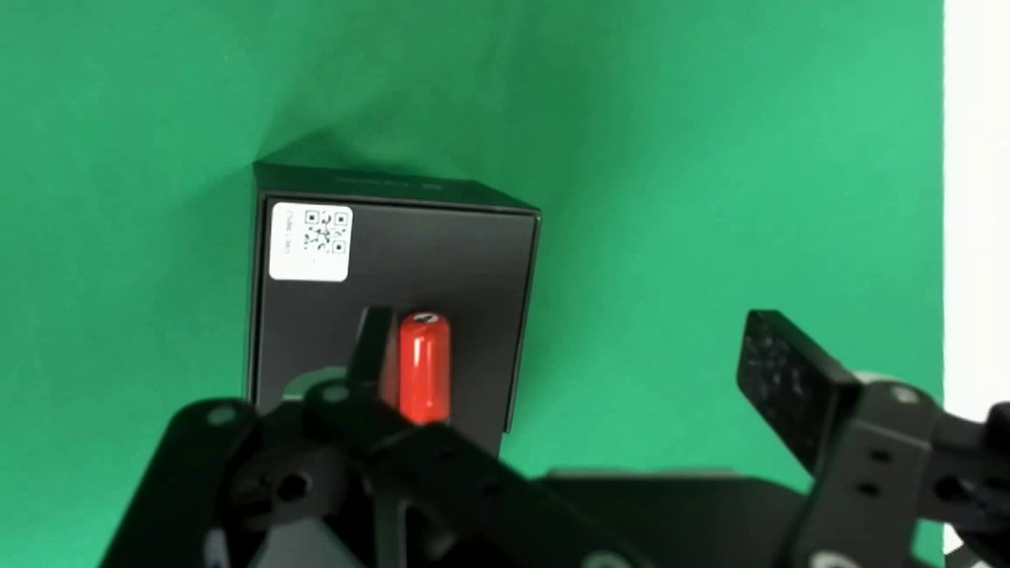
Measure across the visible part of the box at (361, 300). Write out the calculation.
True size ≈ 10.1 cm
Edge pixels: (251, 284), (525, 324)
Apparent size = √((525 − 251)² + (324 − 284)²) = 277 px
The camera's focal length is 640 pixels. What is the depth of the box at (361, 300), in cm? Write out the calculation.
Depth = focal length × true size ÷ apparent size = 640 × 10.1 ÷ 277 = 23.3 cm
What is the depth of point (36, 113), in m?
0.24
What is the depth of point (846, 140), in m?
0.38
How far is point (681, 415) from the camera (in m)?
0.39
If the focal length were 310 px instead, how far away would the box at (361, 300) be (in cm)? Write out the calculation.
Depth = focal length × true size ÷ apparent size = 310 × 10.1 ÷ 277 = 11.3 cm
